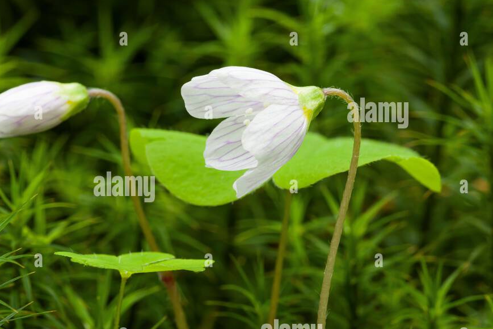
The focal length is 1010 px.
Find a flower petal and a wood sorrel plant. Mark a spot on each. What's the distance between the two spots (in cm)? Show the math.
Flower petal: at (235, 93), depth ≈ 10.7 cm
Wood sorrel plant: at (267, 152), depth ≈ 10.2 cm
Offset in the image plane ≈ 0.7 cm
Depth offset = 10.7 - 10.2 = 0.5 cm
Straight-line distance = sqrt(offset in the image plane^2 + depth offset^2) = sqrt(0.7^2 + 0.5^2) = 0.9 cm
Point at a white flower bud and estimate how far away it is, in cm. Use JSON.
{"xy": [30, 108], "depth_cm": 11.8}
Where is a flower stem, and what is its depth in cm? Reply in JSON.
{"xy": [336, 245], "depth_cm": 10.4}
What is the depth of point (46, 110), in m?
0.119
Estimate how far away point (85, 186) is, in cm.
15.8
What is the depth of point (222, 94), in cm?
10.8
